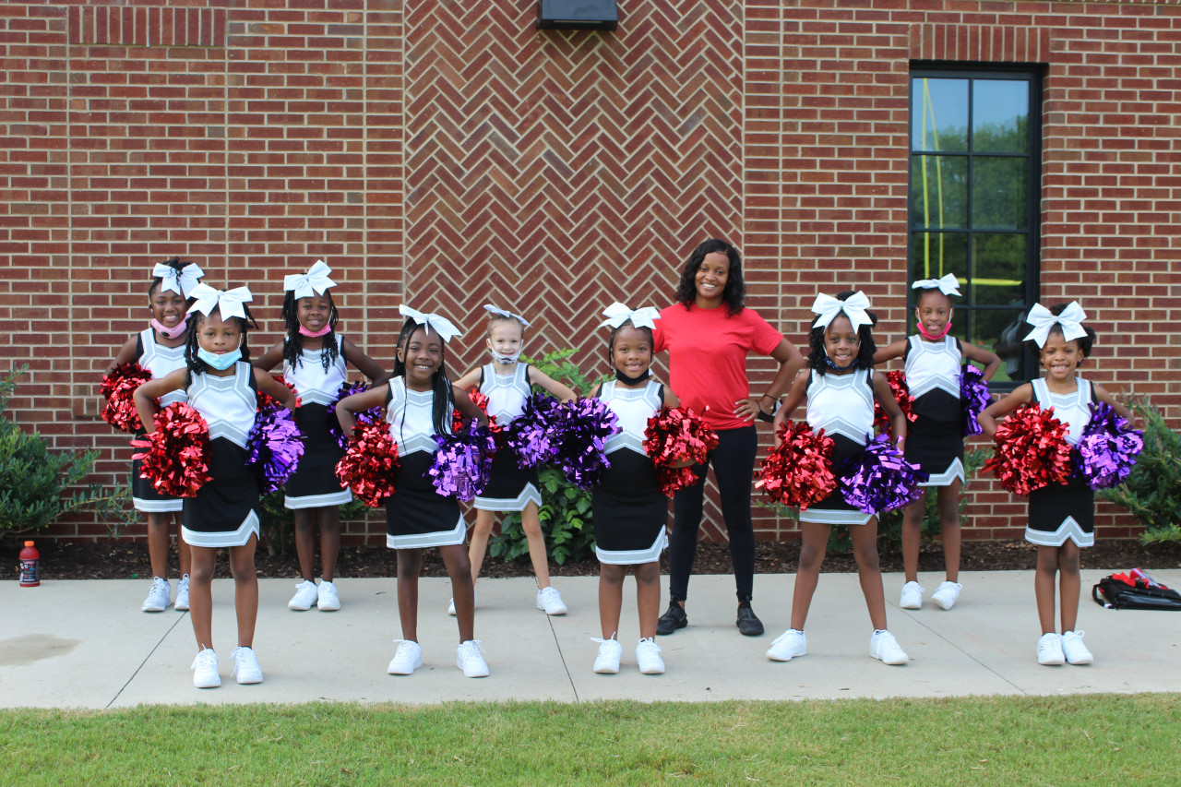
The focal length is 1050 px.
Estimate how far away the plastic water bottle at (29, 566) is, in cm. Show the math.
Edges: (28, 540), (30, 587)
Real span ~ 27.4 cm
Apparent span = sqrt((30 - 28)**2 + (587 - 540)**2) = 47 px
Depth = focal length * real span / apparent span = 1050 * 27.4 / 47 = 612.1 cm
